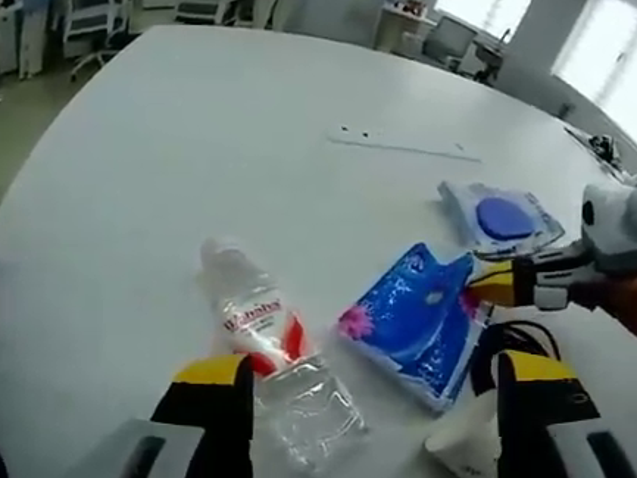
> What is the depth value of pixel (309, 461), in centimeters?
16 centimeters from the camera.
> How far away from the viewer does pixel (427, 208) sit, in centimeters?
Close to 37 centimeters.
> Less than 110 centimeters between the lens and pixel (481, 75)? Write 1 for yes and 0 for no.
0
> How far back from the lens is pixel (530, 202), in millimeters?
Depth: 411 millimeters.
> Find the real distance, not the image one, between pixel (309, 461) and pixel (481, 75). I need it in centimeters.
My estimate is 320 centimeters.
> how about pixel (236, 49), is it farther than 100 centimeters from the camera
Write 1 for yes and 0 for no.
0
